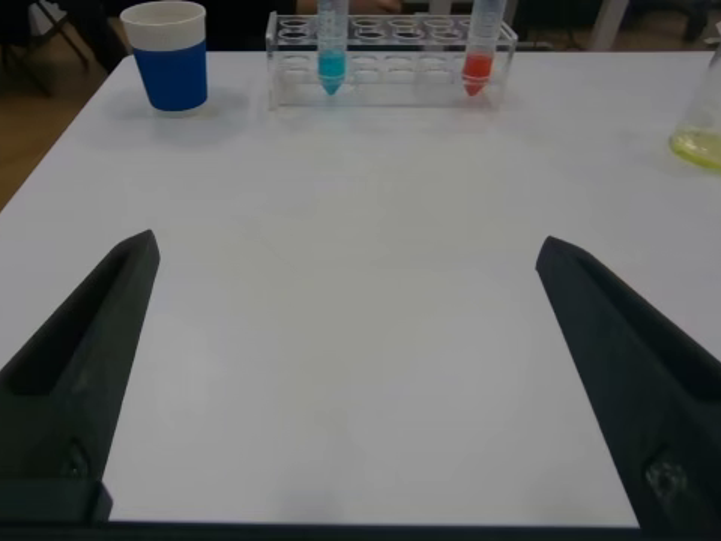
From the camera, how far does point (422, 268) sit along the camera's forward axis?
1.098ft

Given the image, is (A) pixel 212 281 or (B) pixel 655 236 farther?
(B) pixel 655 236

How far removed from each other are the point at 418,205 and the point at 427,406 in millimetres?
178

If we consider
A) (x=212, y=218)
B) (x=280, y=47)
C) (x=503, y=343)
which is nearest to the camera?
(x=503, y=343)

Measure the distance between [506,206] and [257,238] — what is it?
19.5 cm

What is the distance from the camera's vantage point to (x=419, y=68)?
1.795 ft

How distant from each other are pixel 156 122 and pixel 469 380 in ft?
1.25

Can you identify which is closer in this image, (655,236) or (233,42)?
(655,236)

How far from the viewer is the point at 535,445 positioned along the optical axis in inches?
9.78

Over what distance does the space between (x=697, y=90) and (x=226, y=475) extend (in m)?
0.48

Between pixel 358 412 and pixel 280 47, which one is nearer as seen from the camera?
pixel 358 412

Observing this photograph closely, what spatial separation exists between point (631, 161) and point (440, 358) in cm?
29.8

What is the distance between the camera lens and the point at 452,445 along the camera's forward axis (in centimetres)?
24.4

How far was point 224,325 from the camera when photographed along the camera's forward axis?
284mm

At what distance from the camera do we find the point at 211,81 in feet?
1.75

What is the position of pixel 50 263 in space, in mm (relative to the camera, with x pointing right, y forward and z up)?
(-212, 309, 5)

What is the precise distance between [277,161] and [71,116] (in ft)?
6.51

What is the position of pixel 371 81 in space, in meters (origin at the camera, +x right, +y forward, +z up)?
(0.011, 0.523, 0.202)

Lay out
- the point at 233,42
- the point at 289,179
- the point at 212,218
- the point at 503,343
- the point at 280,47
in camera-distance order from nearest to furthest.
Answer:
1. the point at 503,343
2. the point at 212,218
3. the point at 289,179
4. the point at 280,47
5. the point at 233,42

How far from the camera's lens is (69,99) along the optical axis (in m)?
2.04

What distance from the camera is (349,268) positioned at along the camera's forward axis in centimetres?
32.9

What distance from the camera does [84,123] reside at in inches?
17.65

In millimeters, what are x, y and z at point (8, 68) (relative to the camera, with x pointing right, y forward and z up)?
(-1790, 2259, 1032)
